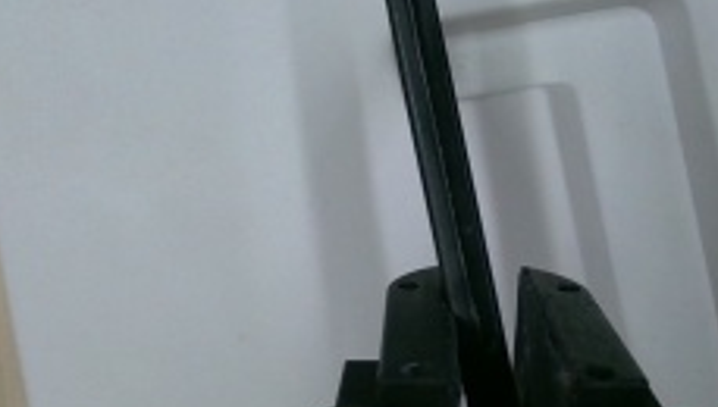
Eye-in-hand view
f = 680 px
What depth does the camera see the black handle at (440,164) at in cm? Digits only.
8.7
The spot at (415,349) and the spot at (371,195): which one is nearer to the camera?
spot at (415,349)
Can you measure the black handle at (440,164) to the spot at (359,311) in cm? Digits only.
4.0
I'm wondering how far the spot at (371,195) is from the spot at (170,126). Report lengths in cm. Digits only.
3.9
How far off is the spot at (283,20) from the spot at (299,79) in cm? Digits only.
1.2
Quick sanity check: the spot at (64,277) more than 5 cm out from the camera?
yes
